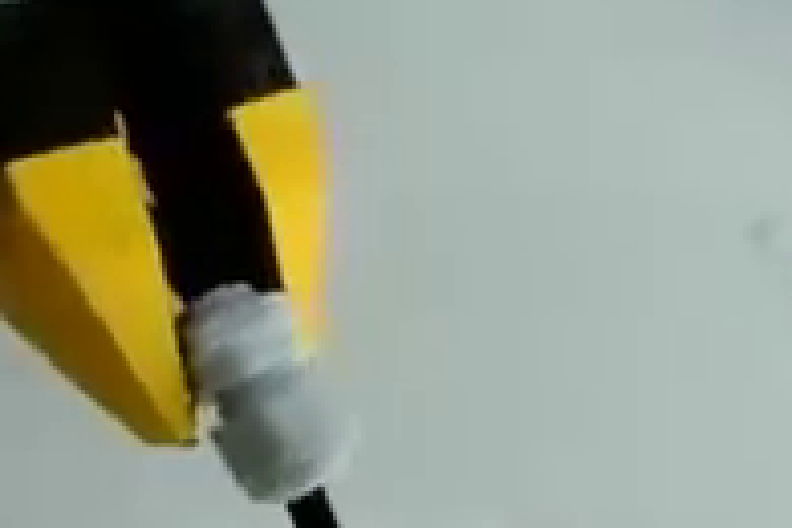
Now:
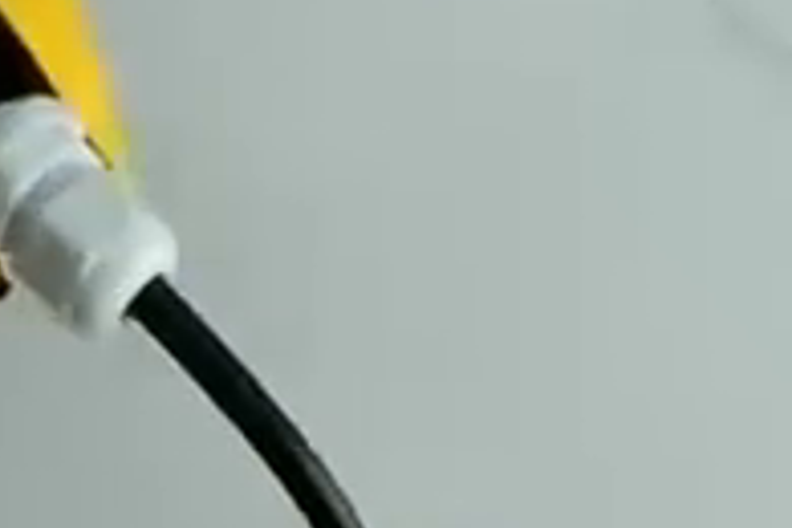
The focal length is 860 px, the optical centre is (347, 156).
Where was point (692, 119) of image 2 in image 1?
[701, 326]
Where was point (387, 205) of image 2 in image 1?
[431, 311]
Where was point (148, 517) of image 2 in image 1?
[152, 517]
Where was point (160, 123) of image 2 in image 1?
hidden
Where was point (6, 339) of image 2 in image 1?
hidden
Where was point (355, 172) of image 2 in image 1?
[413, 270]
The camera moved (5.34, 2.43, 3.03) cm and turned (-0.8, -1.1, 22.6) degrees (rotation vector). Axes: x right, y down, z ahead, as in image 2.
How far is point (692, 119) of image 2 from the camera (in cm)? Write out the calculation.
Same point in image 1: (701, 326)
Lens distortion: too large to triangulate
Depth by eye ≈ 43.9 cm
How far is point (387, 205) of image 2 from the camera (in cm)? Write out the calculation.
Same point in image 1: (431, 311)
Lens distortion: small
Without the rotation = (431, 311) rotated by (0.8, 1.1, -22.6) degrees = (498, 252)
Parallax in x = 498 - 387 = 111 px
Pixels from centre = 498 - 347 = 151 px
Depth = (focal length · move right - pixels from centre · move ahead) / parallax = (860 · 5.34 - 151 · 3.03) / 111 = (4592.4 - 457.53) / 111 = 4134.87 / 111 = 37.3 cm
